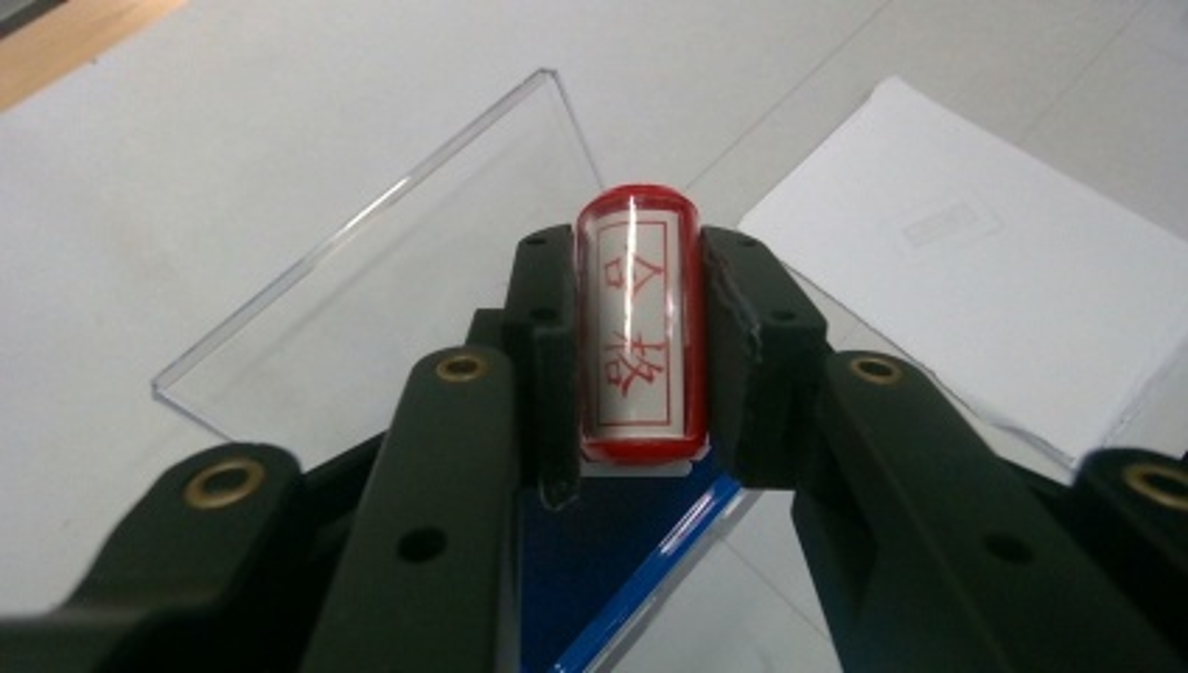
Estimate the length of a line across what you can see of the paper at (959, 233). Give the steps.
Real span ≈ 15.1 cm
Edges: (835, 135), (1150, 383)
Span in pixels = √((1150 - 835)² + (383 - 135)²) = 401 px
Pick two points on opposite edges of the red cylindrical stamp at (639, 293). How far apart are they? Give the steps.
Real span ≈ 4.8 cm
Edges: (636, 186), (645, 460)
Span in pixels = √((645 - 636)² + (460 - 186)²) = 274 px
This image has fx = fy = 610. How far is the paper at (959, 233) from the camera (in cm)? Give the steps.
Distance from the camera = focal length × real span / span in pixels = 610 × 15.1 / 401 = 23.0 cm
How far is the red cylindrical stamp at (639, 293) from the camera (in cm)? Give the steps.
Distance from the camera = focal length × real span / span in pixels = 610 × 4.8 / 274 = 10.7 cm
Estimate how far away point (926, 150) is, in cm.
26.3
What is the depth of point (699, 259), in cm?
10.9
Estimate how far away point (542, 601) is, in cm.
19.1
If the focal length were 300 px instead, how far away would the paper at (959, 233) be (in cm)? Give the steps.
Distance from the camera = focal length × real span / span in pixels = 300 × 15.1 / 401 = 11.3 cm
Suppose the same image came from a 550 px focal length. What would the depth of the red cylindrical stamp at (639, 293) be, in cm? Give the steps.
Distance from the camera = focal length × real span / span in pixels = 550 × 4.8 / 274 = 9.6 cm
